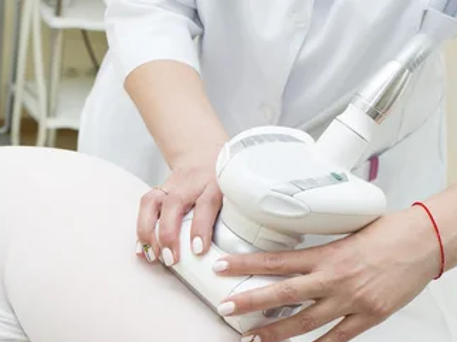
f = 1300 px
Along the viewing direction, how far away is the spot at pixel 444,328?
Close to 134.8 centimeters.
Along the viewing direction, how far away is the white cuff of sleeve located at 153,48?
Close to 127.6 centimeters.
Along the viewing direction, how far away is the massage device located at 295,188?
Close to 94.2 centimeters.
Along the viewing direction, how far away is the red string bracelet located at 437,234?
Close to 102.5 centimeters.
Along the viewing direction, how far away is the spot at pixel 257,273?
Close to 98.7 centimeters.
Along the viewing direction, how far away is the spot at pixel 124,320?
Close to 99.7 centimeters.
